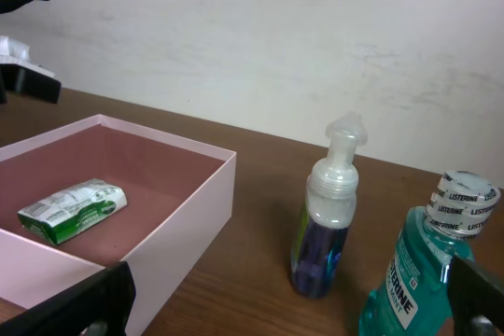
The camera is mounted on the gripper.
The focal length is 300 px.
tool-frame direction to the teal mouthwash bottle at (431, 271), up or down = down
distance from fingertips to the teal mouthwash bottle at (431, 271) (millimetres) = 126
